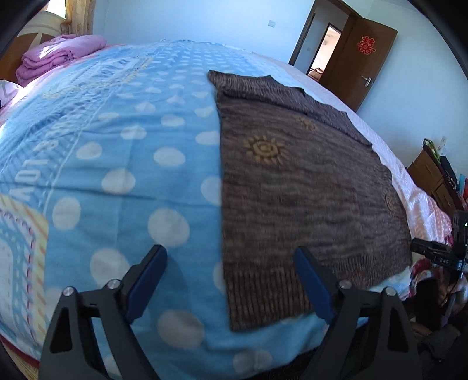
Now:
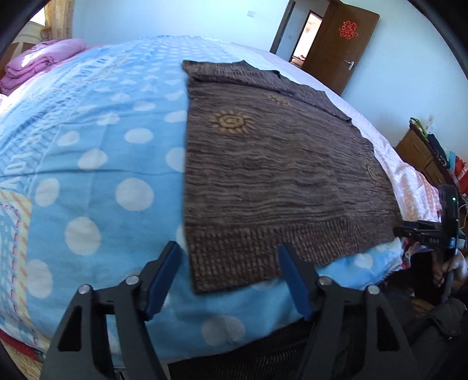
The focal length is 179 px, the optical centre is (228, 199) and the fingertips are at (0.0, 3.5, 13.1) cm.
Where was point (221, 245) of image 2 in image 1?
[257, 285]
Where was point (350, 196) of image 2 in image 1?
[370, 230]
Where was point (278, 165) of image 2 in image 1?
[311, 201]
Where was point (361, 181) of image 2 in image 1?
[380, 213]
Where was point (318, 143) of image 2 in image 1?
[345, 174]
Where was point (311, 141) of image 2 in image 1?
[338, 173]
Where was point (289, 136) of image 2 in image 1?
[319, 167]
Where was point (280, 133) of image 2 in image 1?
[312, 164]
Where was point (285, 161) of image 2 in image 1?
[317, 197]
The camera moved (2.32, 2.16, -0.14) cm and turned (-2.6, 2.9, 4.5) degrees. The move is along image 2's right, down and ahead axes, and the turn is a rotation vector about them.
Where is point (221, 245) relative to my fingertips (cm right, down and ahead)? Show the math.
Match in image 1: (257, 285)
Lens distortion: too large to triangulate
Depth by eye ≈ 11.6 cm
Right of the camera = (x − centre x) × depth / focal length = (221 − 228) × 11.6 / 179 = -0.5 cm
Down from the camera = (y − centre y) × depth / focal length = (245 − 199) × 11.6 / 179 = 3.0 cm
Offset = (right, down, depth) − fingertips = (-0.5, 3.0, 11.6) − (0.0, 3.5, 13.1) = (-0.5, -0.5, -1.5) cm
Between the fingers? yes
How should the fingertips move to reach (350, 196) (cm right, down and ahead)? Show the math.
Match in image 1: (370, 230)
Lens distortion: too large to triangulate
Depth by eye ≈ 18.2 cm
Right of the camera ≈ 15.0 cm
Down from the camera ≈ -0.4 cm
Offset = (right, down, depth) − fingertips = (15.0, -0.4, 18.2) − (0.0, 3.5, 13.1) = (15.0, -3.9, 5.1) cm
Between the fingers? no
